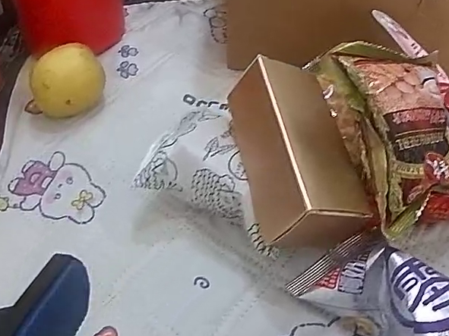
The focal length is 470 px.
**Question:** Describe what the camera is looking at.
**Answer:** Several items rest on a white cloth printed with cartoon characters and small designs. A yellow round fruit sits near a red object at the upper left, while a gold-brown box and some shiny food packets are on the right. Part of a dark blue object shows at the lower left edge.

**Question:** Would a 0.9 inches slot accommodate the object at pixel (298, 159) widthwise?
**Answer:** Nope.

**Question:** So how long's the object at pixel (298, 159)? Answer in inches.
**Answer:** Roughly 4.3 inches.

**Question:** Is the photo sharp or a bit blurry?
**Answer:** It is a bit blurry, with soft detail and smeared print on the packets.

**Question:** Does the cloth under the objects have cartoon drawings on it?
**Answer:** Yes, it does.

